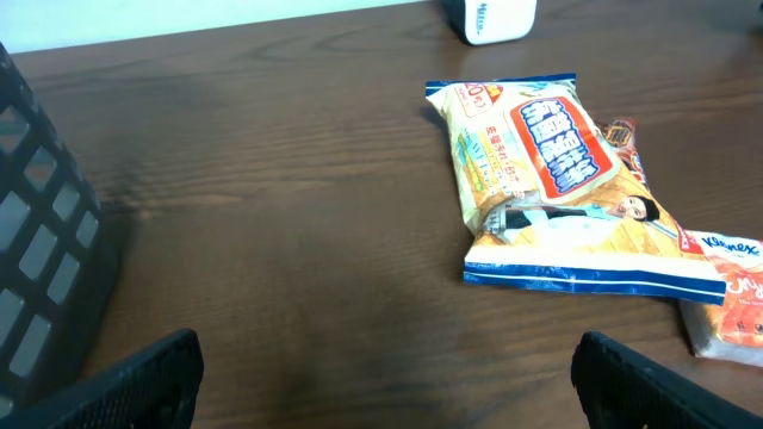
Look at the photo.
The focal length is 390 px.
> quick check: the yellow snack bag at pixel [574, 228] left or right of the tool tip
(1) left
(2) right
2
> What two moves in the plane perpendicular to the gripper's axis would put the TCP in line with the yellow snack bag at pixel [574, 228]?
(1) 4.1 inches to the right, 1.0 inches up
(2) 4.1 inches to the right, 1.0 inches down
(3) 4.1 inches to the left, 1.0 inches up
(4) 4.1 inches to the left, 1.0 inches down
2
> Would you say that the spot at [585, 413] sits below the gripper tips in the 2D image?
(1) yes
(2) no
1
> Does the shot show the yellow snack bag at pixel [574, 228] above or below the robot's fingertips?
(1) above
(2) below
1
